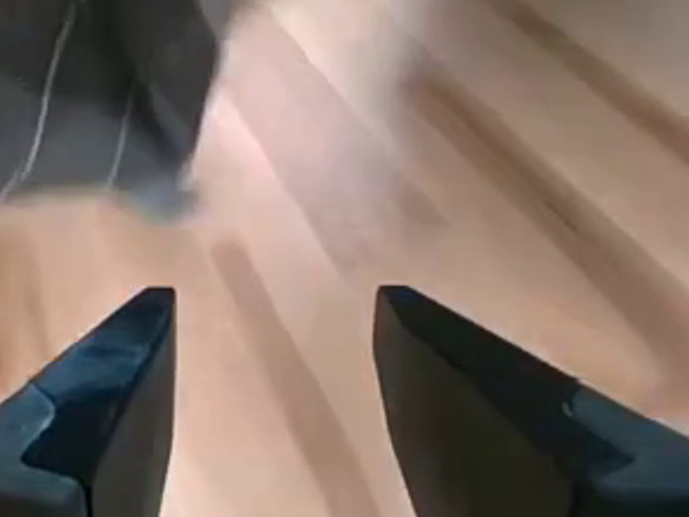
the point at (428, 499) z distance from camera: 9.5 centimetres.
the point at (579, 97) camera depth: 31.1 centimetres.
the point at (385, 29) z distance from camera: 37.5 centimetres.
the point at (673, 48) / the point at (605, 192) distance: 6.8 centimetres.
est. distance the point at (466, 161) to the point at (579, 97): 4.8 centimetres.
